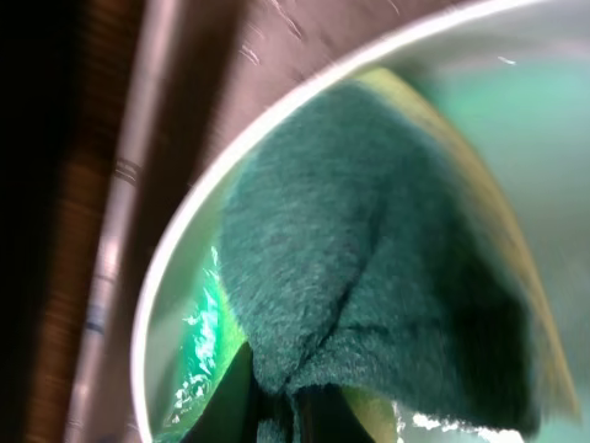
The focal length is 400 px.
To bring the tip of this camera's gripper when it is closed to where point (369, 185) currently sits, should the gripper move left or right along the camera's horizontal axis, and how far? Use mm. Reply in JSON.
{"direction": "right", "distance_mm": 21}

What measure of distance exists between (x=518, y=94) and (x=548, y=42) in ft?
0.037

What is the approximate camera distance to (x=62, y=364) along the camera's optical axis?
0.418 ft

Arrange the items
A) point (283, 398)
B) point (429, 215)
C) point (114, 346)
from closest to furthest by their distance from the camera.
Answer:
1. point (283, 398)
2. point (429, 215)
3. point (114, 346)

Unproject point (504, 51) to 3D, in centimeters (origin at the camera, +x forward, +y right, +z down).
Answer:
(8.6, 4.4, -3.6)

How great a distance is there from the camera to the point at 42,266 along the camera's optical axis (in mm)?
116

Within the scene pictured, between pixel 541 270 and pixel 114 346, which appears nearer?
pixel 541 270

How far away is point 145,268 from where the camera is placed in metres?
0.112

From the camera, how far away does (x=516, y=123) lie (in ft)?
0.301

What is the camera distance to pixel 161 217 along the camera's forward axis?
0.348 feet

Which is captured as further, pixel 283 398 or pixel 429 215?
pixel 429 215

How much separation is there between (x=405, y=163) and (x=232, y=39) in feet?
0.159

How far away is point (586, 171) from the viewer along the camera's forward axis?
0.093 meters

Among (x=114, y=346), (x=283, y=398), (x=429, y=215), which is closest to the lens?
(x=283, y=398)

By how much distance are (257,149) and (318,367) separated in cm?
5.1

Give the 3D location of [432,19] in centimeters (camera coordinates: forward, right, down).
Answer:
(8.4, 2.9, -4.3)

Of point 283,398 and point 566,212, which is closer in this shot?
point 283,398

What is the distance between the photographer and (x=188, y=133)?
9.8cm

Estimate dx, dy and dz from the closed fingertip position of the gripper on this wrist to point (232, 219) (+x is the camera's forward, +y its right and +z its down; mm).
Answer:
(2, -11, -34)

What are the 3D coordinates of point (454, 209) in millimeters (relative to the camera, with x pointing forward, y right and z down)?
(96, 38, -3)

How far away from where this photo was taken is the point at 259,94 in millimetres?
93

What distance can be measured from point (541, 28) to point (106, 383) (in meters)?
0.152

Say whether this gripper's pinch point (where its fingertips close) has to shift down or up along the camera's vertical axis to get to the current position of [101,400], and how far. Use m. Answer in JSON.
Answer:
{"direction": "down", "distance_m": 0.026}

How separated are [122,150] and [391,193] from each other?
0.069 meters

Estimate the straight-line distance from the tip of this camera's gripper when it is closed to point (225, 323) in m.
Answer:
0.024

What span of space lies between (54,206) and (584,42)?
134 mm

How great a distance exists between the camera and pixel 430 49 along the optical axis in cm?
8.5
